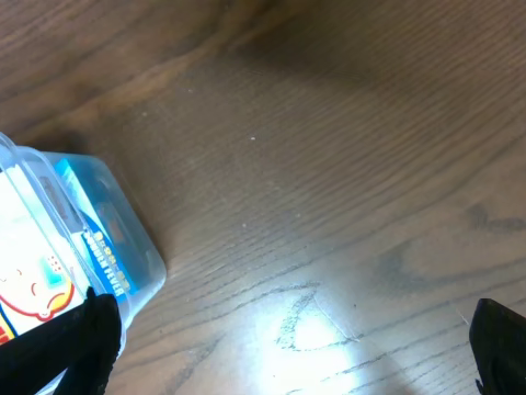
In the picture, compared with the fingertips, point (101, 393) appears lower.
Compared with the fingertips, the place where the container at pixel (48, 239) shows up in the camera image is higher.
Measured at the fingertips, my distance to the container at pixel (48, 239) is 17.0 centimeters.
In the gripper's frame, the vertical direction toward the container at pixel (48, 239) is down.
